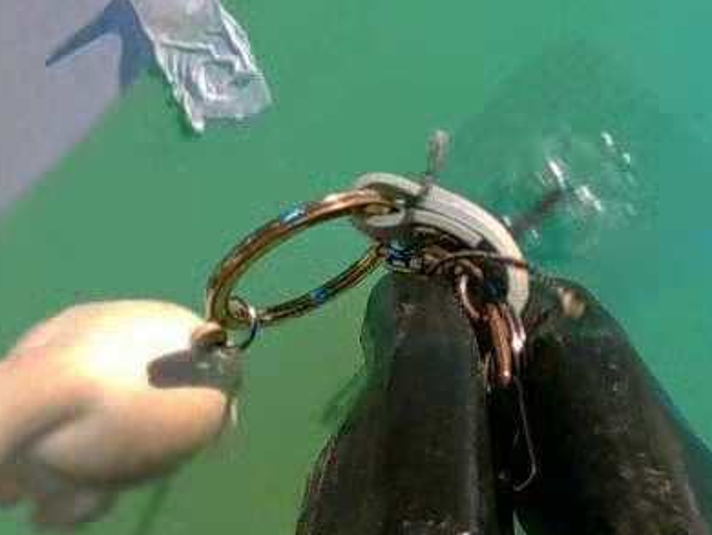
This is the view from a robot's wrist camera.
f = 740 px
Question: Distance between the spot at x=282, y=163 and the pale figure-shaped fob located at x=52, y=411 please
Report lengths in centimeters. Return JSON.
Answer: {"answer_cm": 12.9}

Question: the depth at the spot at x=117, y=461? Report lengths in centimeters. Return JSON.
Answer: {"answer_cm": 9.9}

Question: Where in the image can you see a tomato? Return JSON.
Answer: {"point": null}

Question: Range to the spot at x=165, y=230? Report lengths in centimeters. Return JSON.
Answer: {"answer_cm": 22.5}

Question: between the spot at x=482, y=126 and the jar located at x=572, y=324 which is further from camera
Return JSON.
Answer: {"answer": null}

